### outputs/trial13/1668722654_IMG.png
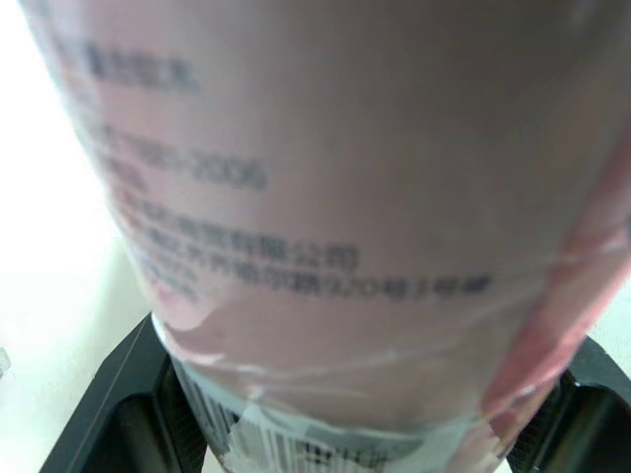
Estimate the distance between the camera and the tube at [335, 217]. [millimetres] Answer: 45 mm or so.
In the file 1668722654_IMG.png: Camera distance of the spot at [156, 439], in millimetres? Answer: I'd say 63 mm.
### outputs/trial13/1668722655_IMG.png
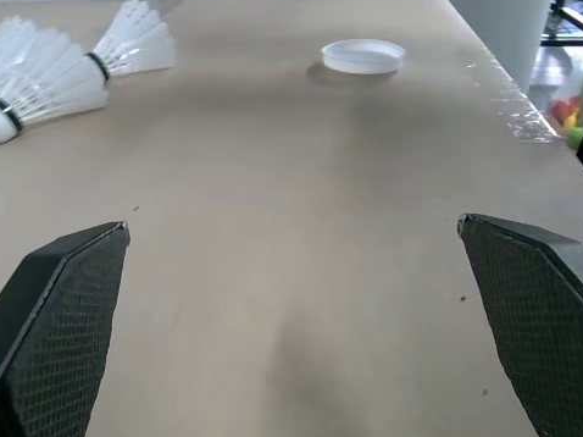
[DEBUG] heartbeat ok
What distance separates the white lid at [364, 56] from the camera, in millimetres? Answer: I'd say 406 mm.
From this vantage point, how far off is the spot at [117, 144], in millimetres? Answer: It's roughly 283 mm from the lens.
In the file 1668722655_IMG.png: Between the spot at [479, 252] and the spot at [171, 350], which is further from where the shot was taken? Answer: The spot at [171, 350] is further.
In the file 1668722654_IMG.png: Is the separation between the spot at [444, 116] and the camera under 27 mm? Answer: No
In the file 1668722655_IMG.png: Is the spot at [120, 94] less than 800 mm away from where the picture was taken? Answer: Yes
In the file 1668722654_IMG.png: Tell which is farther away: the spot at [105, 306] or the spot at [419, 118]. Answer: I think the spot at [105, 306].
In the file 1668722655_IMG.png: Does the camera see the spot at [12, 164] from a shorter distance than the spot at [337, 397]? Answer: No
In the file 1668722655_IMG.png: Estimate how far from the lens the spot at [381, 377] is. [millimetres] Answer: Around 142 mm.
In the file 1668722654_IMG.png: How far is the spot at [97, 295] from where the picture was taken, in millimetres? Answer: 127 mm from the camera.
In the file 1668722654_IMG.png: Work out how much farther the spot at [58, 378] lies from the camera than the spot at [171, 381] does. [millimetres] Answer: Estimated 61 mm.
